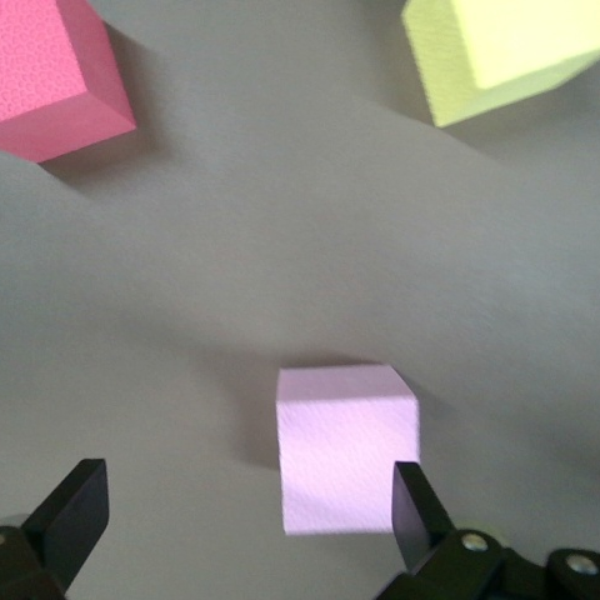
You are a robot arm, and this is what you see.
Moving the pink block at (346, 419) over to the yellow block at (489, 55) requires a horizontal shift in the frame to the right.
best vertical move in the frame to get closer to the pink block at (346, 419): up
